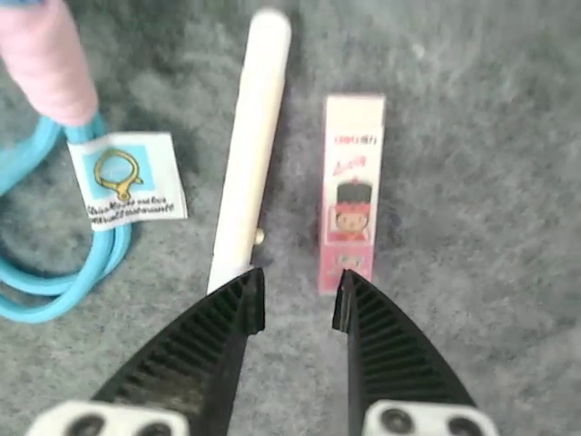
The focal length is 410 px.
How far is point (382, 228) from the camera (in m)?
0.135
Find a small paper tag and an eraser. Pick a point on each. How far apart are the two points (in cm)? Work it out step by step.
Small paper tag: pixel (128, 176), depth: about 12.1 cm
Eraser: pixel (354, 115), depth: about 10.8 cm
Gap in the image plane: about 6.7 cm
Depth gap = 12.1 - 10.8 = 1.3 cm
Total distance = sqrt(gap in the image plane^2 + depth gap^2) = sqrt(6.7^2 + 1.3^2) = 6.8 cm
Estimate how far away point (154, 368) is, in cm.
8.7
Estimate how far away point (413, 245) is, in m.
0.138
